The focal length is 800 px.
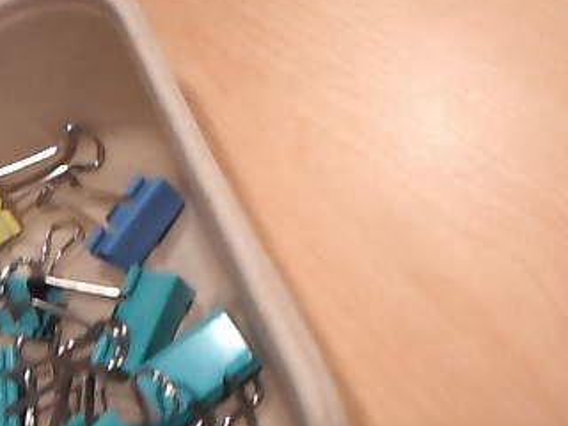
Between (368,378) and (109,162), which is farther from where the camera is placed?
(109,162)

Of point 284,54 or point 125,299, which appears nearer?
point 125,299

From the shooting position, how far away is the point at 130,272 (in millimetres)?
208

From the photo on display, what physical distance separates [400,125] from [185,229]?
0.216 ft

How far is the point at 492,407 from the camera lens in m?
0.170

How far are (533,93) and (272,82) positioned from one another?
3.03 inches

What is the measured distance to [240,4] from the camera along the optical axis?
26.3 centimetres

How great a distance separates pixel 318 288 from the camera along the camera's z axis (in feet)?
0.660

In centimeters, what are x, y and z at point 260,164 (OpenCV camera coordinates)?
(-0.7, -1.4, 22.8)

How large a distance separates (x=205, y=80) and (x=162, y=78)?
6.6 centimetres

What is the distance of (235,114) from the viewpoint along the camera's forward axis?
0.241 meters

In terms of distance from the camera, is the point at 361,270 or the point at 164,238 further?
the point at 164,238

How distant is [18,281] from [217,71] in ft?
0.287

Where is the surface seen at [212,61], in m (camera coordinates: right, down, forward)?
(-0.023, -0.048, 0.256)

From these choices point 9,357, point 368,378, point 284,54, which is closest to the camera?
point 368,378

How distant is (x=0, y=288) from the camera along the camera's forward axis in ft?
0.725

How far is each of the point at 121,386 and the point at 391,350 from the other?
6.6 cm

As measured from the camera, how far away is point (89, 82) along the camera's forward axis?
0.236 meters

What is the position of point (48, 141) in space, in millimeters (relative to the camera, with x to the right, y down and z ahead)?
(-72, -22, 250)

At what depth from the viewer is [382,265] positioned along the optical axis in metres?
0.197

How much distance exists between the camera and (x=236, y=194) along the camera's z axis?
22.6 cm

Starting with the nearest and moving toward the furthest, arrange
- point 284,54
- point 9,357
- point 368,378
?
point 368,378
point 9,357
point 284,54

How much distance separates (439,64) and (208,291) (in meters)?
0.088
